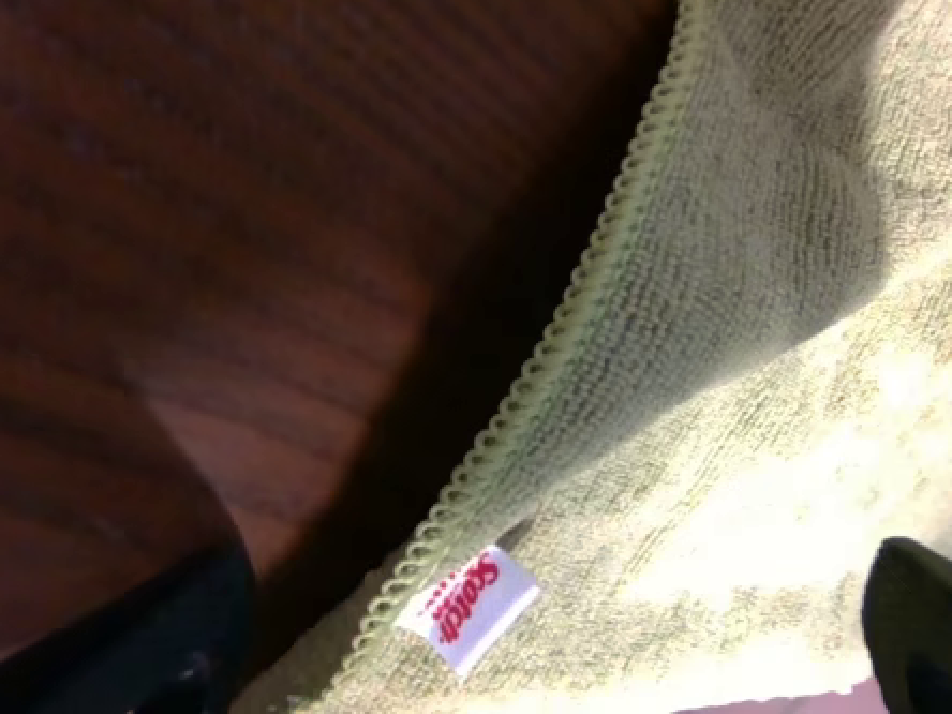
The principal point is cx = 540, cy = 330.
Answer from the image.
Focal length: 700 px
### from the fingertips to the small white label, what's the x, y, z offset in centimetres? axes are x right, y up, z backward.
-1.2, -1.2, -1.6

